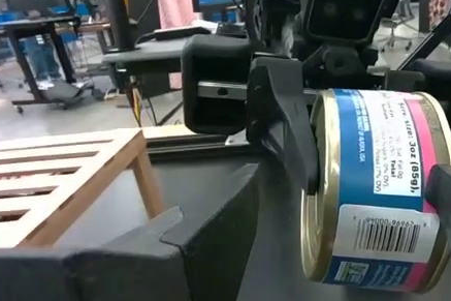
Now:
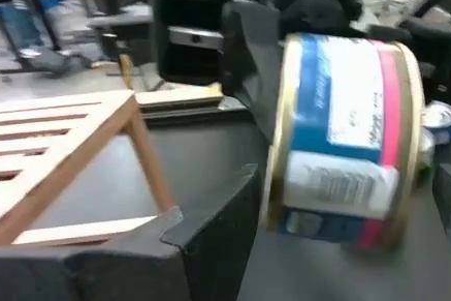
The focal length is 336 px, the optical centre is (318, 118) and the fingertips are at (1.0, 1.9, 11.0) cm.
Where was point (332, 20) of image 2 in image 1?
[352, 68]
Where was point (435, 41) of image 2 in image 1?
[447, 82]
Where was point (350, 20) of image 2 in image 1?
[367, 65]
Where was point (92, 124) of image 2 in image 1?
[101, 162]
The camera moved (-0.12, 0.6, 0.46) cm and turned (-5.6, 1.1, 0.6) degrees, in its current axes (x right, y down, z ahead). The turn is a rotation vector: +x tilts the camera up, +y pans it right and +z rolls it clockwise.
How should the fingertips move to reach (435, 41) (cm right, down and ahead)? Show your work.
Match in image 1: (447, 82)
Lens distortion: small
Without the rotation = (447, 82) rotated by (5.6, -1.1, -0.6) degrees = (441, 47)
Parallax in x = 441 − 435 = 6 px, too small to triangulate
Depth by eye ≈ 21.2 cm
Right of the camera = (x − centre x) × depth / focal length = (435 − 318) × 21.2 / 336 = 7.4 cm
Down from the camera = (y − centre y) × depth / focal length = (41 − 118) × 21.2 / 336 = -4.9 cm
From the fingertips = (right, down, depth) − fingertips = (7.4, -4.9, 21.2) − (1.0, 1.9, 11.0) = (6.4, -6.8, 10.2) cm
Would the fingertips close on that exact spot? no
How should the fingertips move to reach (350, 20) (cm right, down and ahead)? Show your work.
Match in image 1: (367, 65)
Lens distortion: too large to triangulate
Depth by eye ≈ 21.9 cm
Right of the camera = (x − centre x) × depth / focal length = (350 − 318) × 21.9 / 336 = 2.1 cm
Down from the camera = (y − centre y) × depth / focal length = (20 − 118) × 21.9 / 336 = -6.4 cm
From the fingertips = (right, down, depth) − fingertips = (2.1, -6.4, 21.9) − (1.0, 1.9, 11.0) = (1.1, -8.3, 10.9) cm
Would the fingertips close on that exact spot? no
